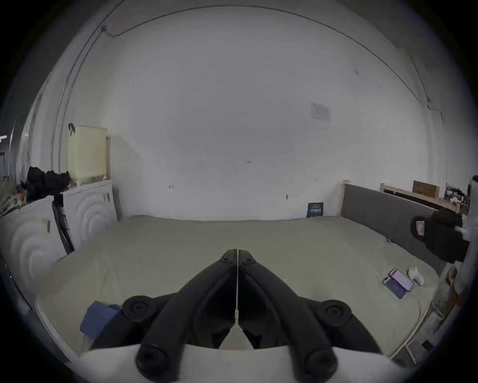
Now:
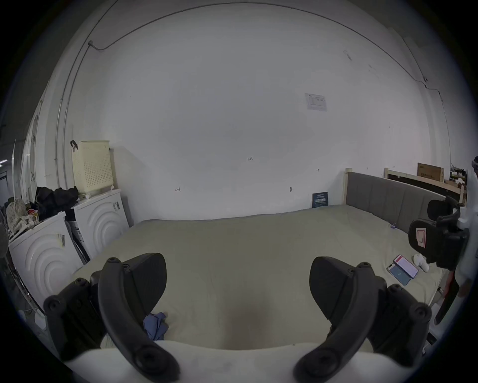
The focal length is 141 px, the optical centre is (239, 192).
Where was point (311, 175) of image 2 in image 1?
[308, 184]
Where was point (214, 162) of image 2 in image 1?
[211, 162]
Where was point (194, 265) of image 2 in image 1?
[181, 266]
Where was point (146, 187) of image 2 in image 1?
[138, 181]
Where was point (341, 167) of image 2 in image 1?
[339, 179]
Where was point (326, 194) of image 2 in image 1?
[321, 204]
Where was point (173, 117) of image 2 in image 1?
[174, 111]
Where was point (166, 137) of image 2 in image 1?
[164, 131]
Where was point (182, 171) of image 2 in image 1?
[177, 168]
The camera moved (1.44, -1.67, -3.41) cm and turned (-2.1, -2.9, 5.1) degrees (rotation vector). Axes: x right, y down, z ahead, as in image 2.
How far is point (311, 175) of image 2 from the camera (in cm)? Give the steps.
Match in image 1: (308, 184)
Lens distortion: too large to triangulate
Depth ~ 115.0 cm
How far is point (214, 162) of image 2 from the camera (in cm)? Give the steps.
Match in image 1: (211, 162)
Lens distortion: small
Without the rotation = (211, 162) rotated by (2.1, 2.9, -5.1) degrees = (215, 159)
Shift in y = 159 - 162 = -3 px, too small to triangulate
Depth ~ 110.4 cm
